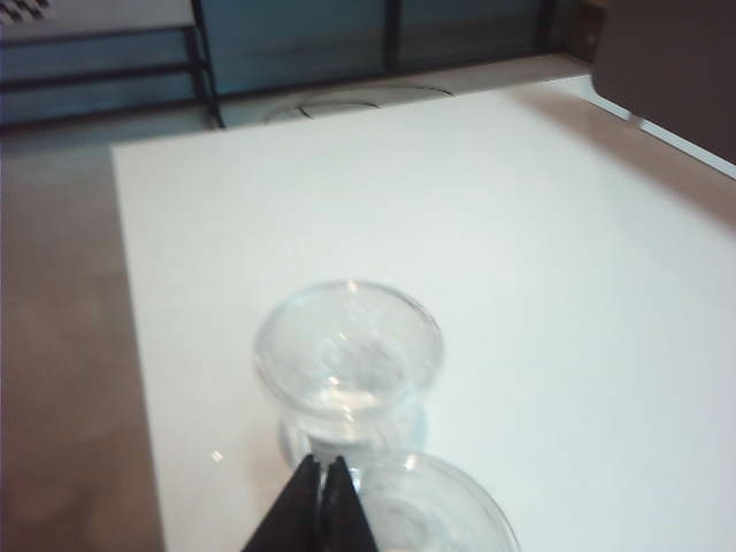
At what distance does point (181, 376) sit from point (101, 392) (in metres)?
0.99

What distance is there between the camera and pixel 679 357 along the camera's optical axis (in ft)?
1.41

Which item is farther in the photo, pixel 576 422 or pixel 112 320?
pixel 112 320

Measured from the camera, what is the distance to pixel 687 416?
0.38 m

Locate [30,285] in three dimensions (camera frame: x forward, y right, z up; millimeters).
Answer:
(1528, -1001, -33)

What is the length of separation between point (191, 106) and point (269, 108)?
38.6 cm

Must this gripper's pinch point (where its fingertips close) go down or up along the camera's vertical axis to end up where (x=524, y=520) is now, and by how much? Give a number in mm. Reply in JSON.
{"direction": "down", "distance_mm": 113}

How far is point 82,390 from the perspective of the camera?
4.075ft

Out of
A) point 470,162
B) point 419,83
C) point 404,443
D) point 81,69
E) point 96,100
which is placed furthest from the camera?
point 419,83

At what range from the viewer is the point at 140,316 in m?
0.45

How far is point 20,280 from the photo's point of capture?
1545mm

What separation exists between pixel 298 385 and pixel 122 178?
50.2 centimetres

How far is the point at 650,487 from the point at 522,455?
0.08 metres

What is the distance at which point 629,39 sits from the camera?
73.5 centimetres

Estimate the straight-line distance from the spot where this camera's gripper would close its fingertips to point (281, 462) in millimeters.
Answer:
270

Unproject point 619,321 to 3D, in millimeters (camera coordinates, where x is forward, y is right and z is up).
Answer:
(459, 214, -41)

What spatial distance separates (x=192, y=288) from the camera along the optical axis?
0.48m

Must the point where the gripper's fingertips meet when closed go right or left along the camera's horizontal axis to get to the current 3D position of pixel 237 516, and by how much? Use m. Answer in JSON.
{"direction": "left", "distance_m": 0.074}

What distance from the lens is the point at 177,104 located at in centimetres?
251.4

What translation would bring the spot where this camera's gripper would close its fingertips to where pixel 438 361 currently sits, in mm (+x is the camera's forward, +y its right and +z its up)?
(162, 41, -6)

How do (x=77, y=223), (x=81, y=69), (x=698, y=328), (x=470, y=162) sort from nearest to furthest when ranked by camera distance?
1. (x=698, y=328)
2. (x=470, y=162)
3. (x=77, y=223)
4. (x=81, y=69)

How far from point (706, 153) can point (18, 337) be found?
5.109 feet

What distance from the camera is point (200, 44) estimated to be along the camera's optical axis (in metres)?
2.26

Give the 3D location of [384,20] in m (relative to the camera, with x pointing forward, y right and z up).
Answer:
(2.649, 0.051, 1.282)

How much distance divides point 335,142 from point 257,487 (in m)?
0.51

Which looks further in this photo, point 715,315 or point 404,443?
point 715,315

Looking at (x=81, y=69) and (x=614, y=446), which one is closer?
(x=614, y=446)
